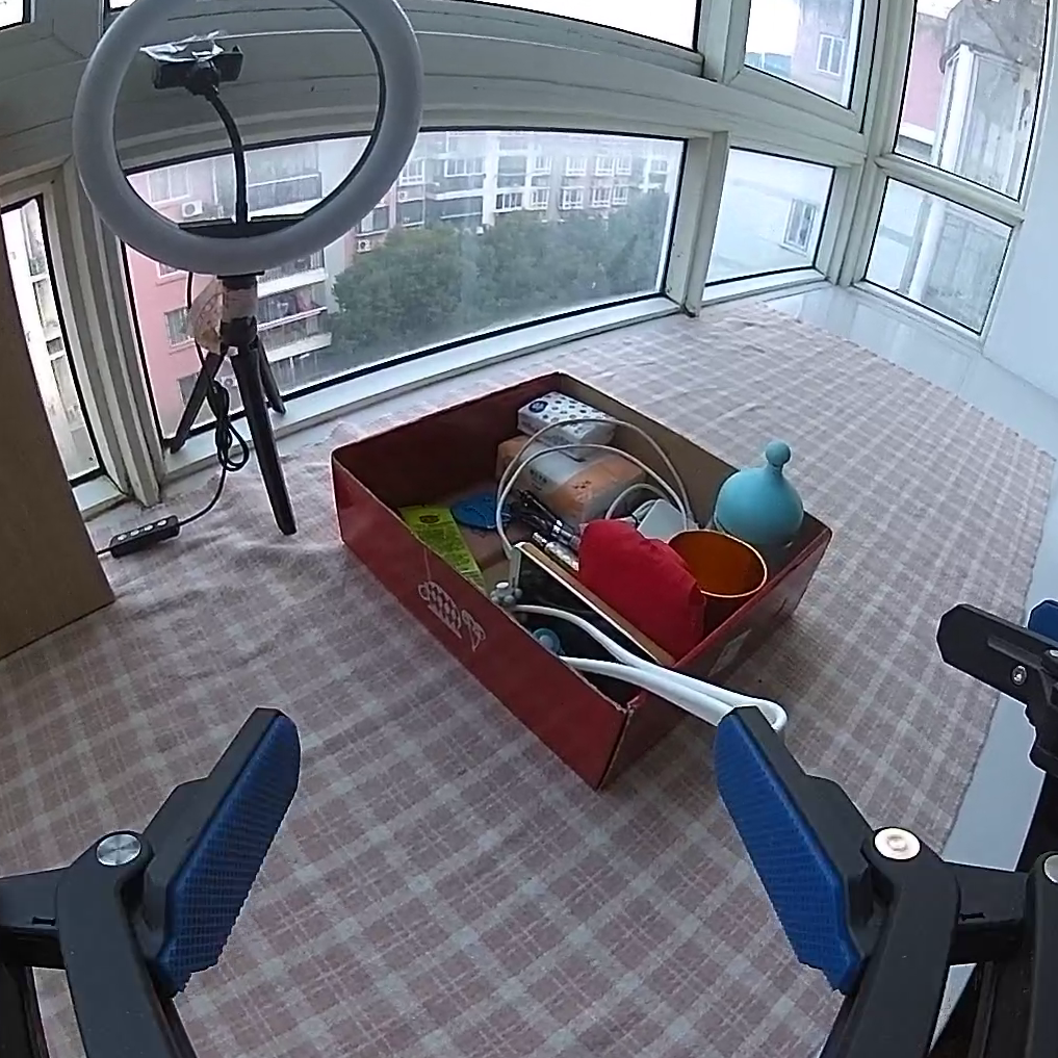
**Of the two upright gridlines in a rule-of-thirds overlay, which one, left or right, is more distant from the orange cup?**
Left.

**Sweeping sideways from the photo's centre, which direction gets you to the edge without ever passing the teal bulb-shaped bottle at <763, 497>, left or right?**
Left.

